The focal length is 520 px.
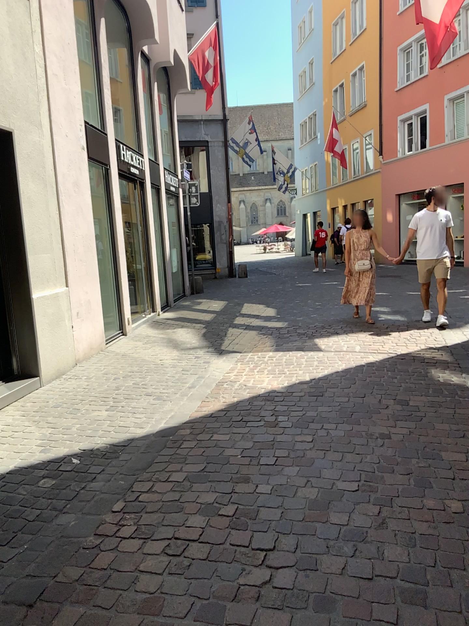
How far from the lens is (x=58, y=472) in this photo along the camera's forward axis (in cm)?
312

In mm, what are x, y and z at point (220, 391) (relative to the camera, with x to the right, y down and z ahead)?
(-147, 754, 4926)

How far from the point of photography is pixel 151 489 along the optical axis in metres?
2.86

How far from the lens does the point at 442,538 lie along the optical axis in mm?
2268

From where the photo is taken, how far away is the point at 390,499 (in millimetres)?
2588

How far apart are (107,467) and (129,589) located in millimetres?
1187

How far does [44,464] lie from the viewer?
10.5ft

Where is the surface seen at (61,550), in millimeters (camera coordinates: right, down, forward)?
(-791, 1083, 2371)

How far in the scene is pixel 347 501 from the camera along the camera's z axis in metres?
2.58

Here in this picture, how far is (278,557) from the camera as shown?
217 centimetres

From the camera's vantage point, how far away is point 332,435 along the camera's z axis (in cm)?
341

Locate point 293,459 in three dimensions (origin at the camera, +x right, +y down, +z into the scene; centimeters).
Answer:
(34, 87, 308)

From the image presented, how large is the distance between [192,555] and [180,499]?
19.6 inches

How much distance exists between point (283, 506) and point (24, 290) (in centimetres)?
348

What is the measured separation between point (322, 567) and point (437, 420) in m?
1.85

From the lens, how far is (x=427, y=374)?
472cm
